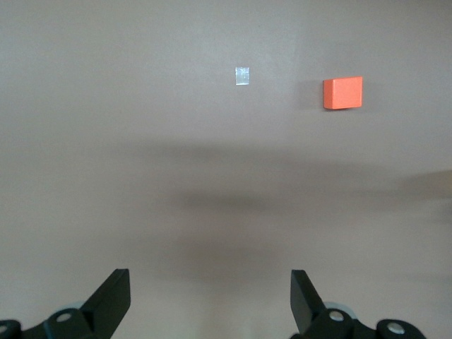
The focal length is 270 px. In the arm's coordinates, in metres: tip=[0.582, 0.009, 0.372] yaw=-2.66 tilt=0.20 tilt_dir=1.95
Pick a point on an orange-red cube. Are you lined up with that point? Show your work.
Orange-red cube: pixel (342, 92)
Spot straight below the gripper: (226, 149)
Gap right in the image ≈ 0.197 m
Gap up in the image ≈ 0.103 m
Image right, in the arm's axes = (cos(yaw), sin(yaw)) = (cos(-2.66), sin(-2.66)) = (-0.886, -0.463)
Image up, in the arm's axes = (-sin(yaw), cos(yaw)) = (0.463, -0.886)
Move = gap right × image right + gap up × image up = 0.197 × (-0.886, -0.463) + 0.103 × (0.463, -0.886) = (-0.127, -0.182) m
Target = tip + move = (0.582, 0.009) + (-0.127, -0.182) = (0.455, -0.173) m
Distance to move = √((-0.127)² + (-0.182)²) = 0.222 m
Lined up (within 0.02 m)? 0.222 ≥ 0.02, so no
